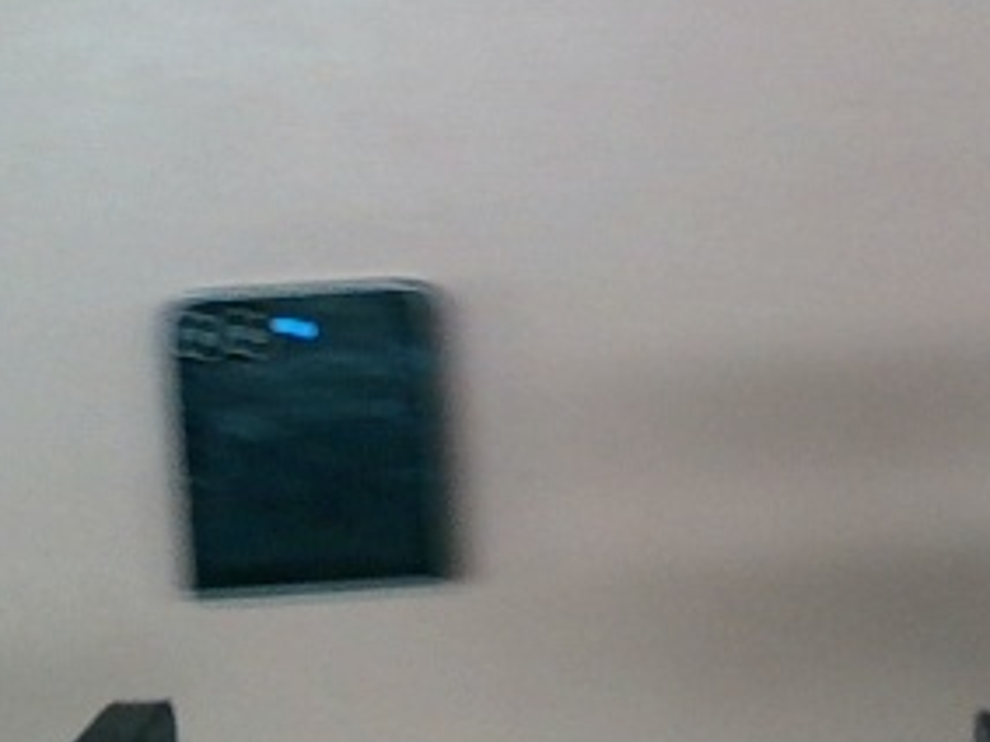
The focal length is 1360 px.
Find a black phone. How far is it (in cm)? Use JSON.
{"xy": [313, 467], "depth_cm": 36.9}
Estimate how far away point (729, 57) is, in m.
0.364
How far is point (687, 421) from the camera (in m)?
0.371
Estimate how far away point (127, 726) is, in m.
0.141
